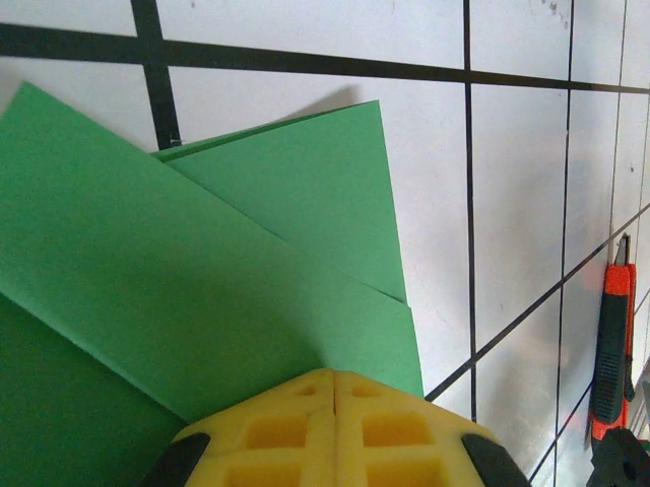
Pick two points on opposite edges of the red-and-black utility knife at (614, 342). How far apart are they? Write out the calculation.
Real span ≈ 2.3 cm
Endpoints: (598, 341), (631, 344)
Span in pixels = sqrt((631 - 598)^2 + (344 - 341)^2) = 33 px
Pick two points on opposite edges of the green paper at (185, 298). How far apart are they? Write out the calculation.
Real span ≈ 3.2 cm
Endpoints: (135, 384), (237, 212)
Span in pixels = sqrt((237 - 135)^2 + (384 - 212)^2) = 200 px
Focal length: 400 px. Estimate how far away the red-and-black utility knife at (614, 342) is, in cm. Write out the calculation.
Depth = focal length * real span / span in pixels = 400 * 2.3 / 33 = 27.9 cm
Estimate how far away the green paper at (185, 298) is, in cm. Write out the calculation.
Depth = focal length * real span / span in pixels = 400 * 3.2 / 200 = 6.4 cm
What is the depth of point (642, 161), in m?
0.330
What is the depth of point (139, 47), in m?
0.061
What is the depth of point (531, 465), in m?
0.212
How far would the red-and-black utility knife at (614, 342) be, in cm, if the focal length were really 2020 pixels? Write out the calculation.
Depth = focal length * real span / span in pixels = 2020 * 2.3 / 33 = 140.8 cm
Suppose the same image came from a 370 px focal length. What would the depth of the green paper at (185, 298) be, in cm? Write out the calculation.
Depth = focal length * real span / span in pixels = 370 * 3.2 / 200 = 5.9 cm
